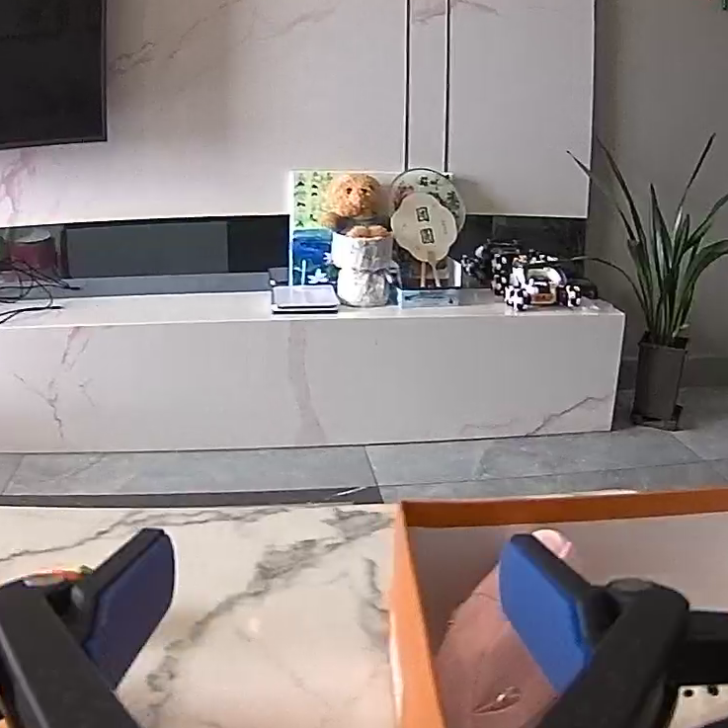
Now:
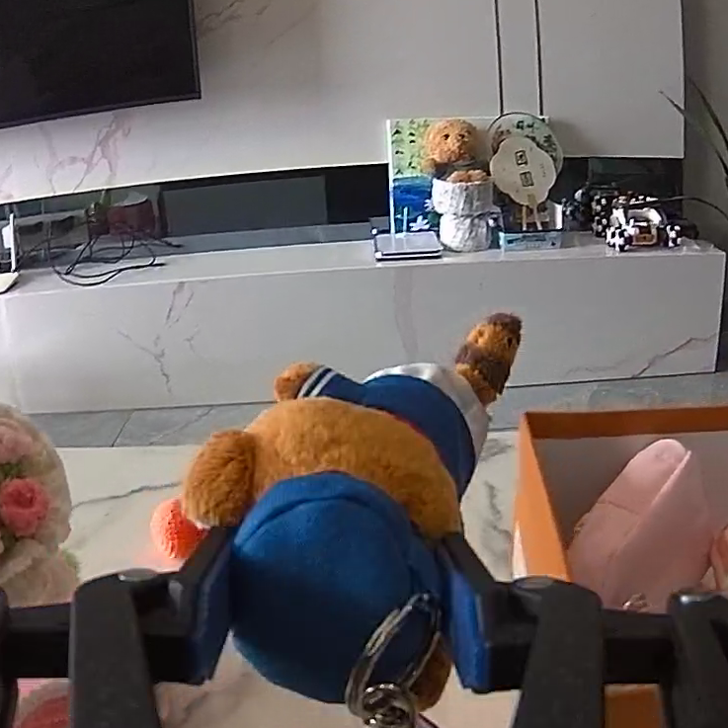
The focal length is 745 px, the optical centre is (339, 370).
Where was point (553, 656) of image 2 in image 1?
on the gripper
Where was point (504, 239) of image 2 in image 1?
[401, 295]
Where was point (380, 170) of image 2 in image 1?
[281, 221]
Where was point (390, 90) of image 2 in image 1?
[295, 141]
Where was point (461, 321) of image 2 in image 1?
[355, 377]
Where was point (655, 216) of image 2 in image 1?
[555, 276]
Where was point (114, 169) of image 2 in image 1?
[17, 207]
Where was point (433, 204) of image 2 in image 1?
[332, 258]
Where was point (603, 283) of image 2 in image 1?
[499, 343]
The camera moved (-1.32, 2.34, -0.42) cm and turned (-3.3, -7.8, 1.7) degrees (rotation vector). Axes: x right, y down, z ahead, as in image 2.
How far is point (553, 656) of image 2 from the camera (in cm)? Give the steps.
Same point in image 1: it moves with the camera, so can't triangulate
Depth ≈ 7.8 cm
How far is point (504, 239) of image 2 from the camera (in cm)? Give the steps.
Same point in image 1: (401, 295)
Lens distortion: small
Without the rotation = (401, 295) rotated by (3.3, 7.8, -1.7) degrees = (503, 246)
Shift in y = 246 - 239 = 7 px, too small to triangulate
Depth ≈ 169.0 cm
